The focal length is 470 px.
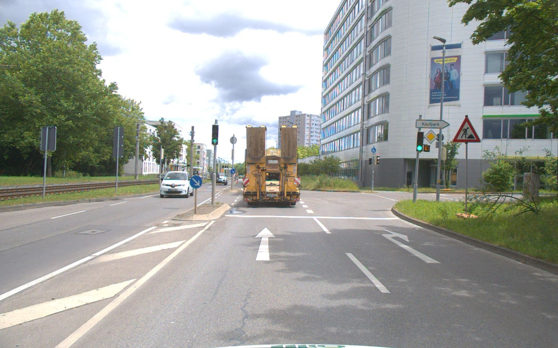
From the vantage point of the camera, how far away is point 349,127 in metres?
74.6

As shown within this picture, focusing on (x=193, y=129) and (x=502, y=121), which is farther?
(x=193, y=129)

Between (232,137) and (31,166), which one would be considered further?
(31,166)

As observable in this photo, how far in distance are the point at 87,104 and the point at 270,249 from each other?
155ft

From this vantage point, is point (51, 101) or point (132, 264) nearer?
point (132, 264)

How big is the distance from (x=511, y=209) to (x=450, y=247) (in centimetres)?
504

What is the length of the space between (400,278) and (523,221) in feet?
21.2

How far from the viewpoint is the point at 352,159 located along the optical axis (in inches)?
2788

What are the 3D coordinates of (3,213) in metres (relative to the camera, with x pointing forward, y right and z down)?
(16.11, -9.61, 1.40)

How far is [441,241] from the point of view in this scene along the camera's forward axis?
11.0 metres

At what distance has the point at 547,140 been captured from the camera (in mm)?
46604

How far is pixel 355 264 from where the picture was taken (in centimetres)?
803

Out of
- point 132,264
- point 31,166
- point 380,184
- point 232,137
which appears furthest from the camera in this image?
point 31,166

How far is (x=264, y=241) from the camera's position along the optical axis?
34.5ft

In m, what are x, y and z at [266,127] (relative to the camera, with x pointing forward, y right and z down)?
(20.27, -0.75, -1.81)

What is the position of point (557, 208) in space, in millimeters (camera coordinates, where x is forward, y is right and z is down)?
(12832, 7498, 986)

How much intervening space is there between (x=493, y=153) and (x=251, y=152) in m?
30.1

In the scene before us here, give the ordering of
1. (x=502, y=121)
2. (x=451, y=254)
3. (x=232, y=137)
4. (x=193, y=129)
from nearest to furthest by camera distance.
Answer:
(x=451, y=254)
(x=232, y=137)
(x=502, y=121)
(x=193, y=129)

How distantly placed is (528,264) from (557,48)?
564cm

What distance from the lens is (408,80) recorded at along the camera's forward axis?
5360cm

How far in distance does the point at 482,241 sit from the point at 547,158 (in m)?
42.2

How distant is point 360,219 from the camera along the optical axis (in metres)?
15.7

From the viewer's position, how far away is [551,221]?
1151 cm
